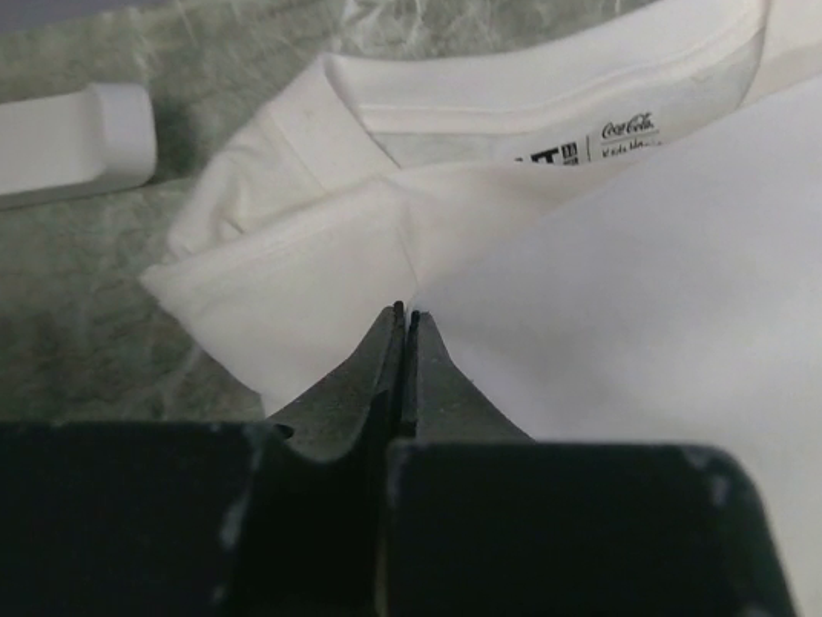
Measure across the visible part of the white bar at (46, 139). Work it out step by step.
Actual size ≈ 3.1 cm
Edge pixels: (40, 99), (55, 198)
Size in the image = √((55 − 40)² + (198 − 99)²) = 100 px
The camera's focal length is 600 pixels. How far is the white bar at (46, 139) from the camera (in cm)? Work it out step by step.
Depth = focal length × actual size ÷ size in the image = 600 × 3.1 ÷ 100 = 18.6 cm
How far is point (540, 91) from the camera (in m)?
0.206
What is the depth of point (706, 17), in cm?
20.6
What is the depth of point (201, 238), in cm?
19.4
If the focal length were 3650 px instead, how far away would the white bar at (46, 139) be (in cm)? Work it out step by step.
Depth = focal length × actual size ÷ size in the image = 3650 × 3.1 ÷ 100 = 113.2 cm
